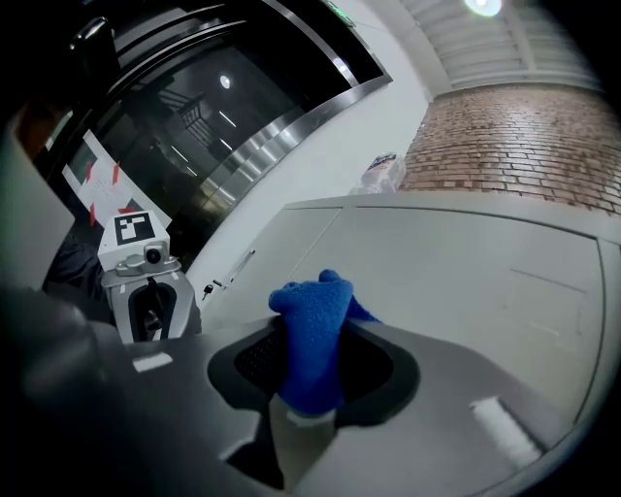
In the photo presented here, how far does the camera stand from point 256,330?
74 millimetres

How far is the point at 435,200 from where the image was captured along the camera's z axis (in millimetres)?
124

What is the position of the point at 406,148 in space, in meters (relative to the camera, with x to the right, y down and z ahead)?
(0.786, -0.805, 0.970)

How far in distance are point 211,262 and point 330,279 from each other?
0.456m

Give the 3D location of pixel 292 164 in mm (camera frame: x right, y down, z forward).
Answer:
(-74, -303, 514)

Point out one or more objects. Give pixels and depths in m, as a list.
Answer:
- cloth (316,325): 0.081 m

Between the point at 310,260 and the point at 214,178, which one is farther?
the point at 214,178

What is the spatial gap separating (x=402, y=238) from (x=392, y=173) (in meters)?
0.189

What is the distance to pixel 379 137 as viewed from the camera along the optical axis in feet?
2.514

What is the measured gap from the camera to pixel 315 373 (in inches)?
2.89

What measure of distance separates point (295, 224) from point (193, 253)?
0.352 meters

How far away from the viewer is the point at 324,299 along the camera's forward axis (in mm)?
88

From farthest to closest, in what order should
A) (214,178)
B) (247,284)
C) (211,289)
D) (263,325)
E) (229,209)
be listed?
1. (214,178)
2. (229,209)
3. (211,289)
4. (247,284)
5. (263,325)

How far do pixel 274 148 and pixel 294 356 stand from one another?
1.846 feet

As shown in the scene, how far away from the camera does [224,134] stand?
52.0cm

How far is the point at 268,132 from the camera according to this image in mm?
612

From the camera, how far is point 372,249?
14.4cm

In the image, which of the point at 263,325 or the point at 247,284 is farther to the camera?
the point at 247,284
